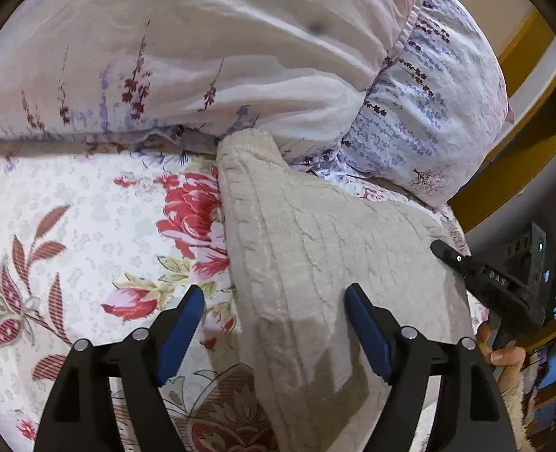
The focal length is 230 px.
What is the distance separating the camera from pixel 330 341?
0.330 feet

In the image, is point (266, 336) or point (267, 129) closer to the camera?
point (266, 336)

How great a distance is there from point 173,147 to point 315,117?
0.134 meters

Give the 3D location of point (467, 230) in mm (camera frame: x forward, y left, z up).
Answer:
(1293, -1453, -24)

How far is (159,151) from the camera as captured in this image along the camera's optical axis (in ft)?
0.571

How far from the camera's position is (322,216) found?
156 millimetres

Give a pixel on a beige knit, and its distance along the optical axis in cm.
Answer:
(299, 270), 11.8 cm

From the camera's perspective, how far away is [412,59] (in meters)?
0.203

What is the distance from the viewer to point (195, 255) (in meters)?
0.146

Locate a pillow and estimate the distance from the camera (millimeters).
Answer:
(431,100), 234 millimeters

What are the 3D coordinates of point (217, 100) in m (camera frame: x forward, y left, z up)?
(0.149, 0.045, 0.095)

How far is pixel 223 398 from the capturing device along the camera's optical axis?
0.335ft

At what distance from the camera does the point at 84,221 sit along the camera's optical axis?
115 mm

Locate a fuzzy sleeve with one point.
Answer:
[516,404]

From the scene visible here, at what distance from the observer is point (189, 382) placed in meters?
0.100

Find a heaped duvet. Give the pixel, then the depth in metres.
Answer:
(188, 63), 0.116 metres

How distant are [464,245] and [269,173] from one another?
663 millimetres

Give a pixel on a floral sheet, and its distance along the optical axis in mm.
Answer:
(91, 229), 116 mm

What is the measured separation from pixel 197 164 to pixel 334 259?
140mm

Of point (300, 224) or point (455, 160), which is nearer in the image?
point (300, 224)

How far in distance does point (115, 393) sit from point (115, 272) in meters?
0.075

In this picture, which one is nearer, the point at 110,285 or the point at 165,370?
the point at 165,370
